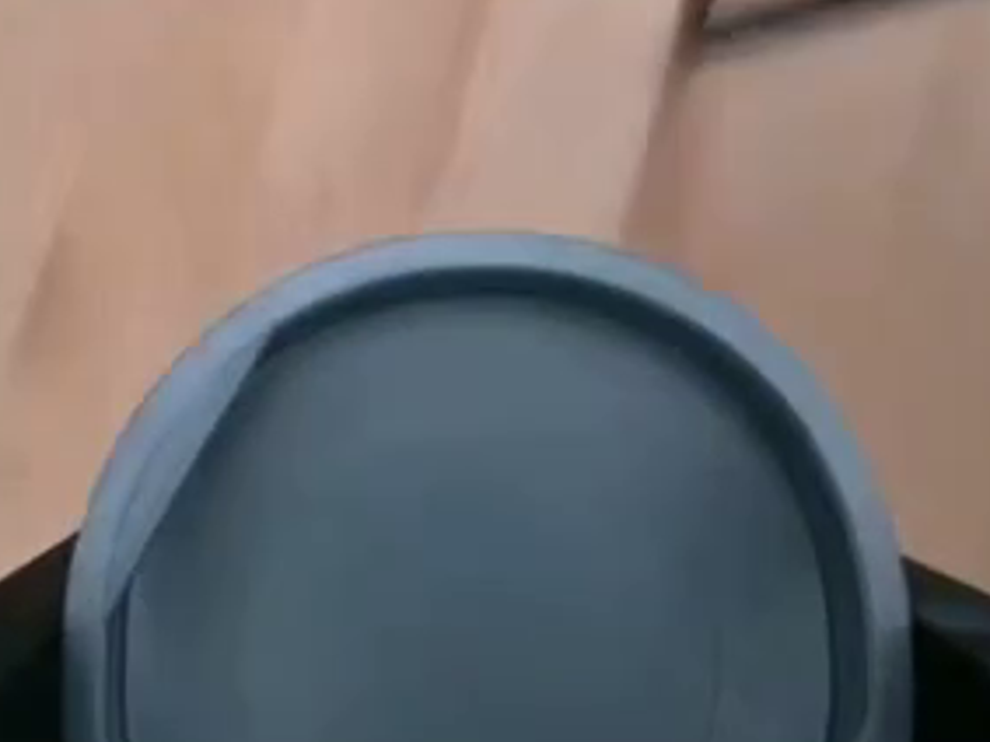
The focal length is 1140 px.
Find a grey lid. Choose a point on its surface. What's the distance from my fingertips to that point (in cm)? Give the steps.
Where the fingertips would meet: at (471, 560), depth ≈ 10.9 cm
Grey lid: at (488, 663), depth ≈ 9.5 cm
Forward = object depth − fingertip depth = 9.5 − 10.9 = -1.4 cm
Right of the fingertips ≈ 0.0 cm
Down from the fingertips ≈ 0.6 cm
Distance = √(forward² + right² + down²) = √((-1.4)² + 0.0² + 0.6²) = 1.5 cm
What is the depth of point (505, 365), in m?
0.095
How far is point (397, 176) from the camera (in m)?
0.284
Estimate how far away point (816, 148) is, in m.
0.272
